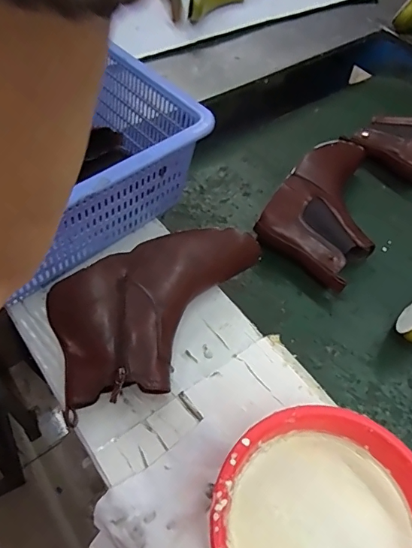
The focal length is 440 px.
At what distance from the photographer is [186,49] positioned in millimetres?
929

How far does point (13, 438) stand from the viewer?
1157 mm

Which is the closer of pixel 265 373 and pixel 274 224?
pixel 265 373

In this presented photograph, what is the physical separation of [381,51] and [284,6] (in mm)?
256

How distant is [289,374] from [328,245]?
8.00 inches

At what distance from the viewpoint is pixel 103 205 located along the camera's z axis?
514 millimetres

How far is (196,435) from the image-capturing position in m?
0.463

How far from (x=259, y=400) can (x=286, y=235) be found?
0.246 metres

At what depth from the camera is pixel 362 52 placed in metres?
1.083

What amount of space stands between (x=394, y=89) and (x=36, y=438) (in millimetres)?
1219

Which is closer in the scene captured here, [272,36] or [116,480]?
[116,480]

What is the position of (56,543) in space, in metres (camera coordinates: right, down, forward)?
(-0.345, 0.626, 1.022)

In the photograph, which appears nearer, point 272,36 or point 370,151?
point 370,151

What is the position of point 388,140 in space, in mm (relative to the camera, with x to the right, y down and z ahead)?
(316, -233, 766)

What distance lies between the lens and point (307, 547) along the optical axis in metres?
0.388

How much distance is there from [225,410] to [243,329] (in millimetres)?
103

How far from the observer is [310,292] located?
24.67 inches

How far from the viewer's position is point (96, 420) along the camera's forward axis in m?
0.473

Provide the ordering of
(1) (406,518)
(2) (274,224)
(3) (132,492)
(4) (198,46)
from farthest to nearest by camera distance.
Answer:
(4) (198,46)
(2) (274,224)
(3) (132,492)
(1) (406,518)

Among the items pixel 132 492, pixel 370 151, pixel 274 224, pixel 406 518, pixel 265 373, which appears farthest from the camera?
pixel 370 151

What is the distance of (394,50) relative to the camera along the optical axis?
3.391 feet

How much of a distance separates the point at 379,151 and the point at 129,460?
639mm

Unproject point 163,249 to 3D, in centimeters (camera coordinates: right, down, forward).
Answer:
(-5.1, -2.9, 52.9)
